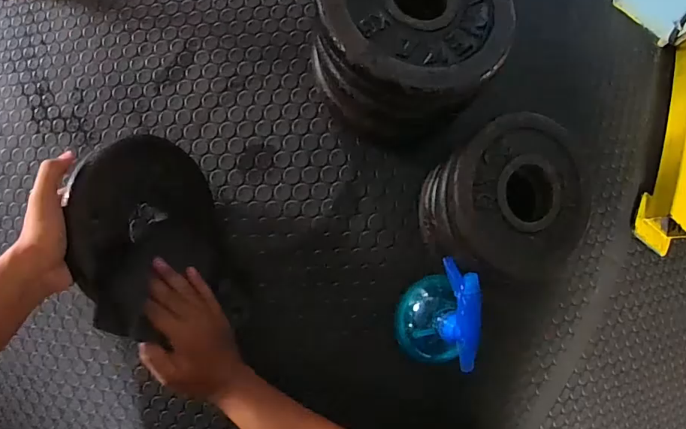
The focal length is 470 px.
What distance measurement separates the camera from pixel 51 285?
33.7 cm

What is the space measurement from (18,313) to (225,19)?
437mm

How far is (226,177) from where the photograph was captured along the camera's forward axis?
54.3 cm

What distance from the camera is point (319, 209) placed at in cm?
55.1

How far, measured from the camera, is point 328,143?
0.555 metres

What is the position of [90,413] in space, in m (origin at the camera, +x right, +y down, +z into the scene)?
(-0.313, 0.279, 0.513)

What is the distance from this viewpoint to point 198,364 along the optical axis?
1.394 feet

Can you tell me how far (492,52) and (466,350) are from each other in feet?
0.861

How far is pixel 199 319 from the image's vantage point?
17.44 inches

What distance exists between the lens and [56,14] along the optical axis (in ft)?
1.734

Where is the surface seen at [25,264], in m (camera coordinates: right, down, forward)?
(-0.250, 0.048, 0.308)

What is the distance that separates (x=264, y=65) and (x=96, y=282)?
333 mm

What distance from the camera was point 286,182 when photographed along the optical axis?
0.548 m

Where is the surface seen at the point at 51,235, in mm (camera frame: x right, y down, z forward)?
(-243, 23, 337)

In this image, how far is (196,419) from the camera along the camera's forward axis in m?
0.523

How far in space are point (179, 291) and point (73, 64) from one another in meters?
0.357

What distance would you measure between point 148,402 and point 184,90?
406mm
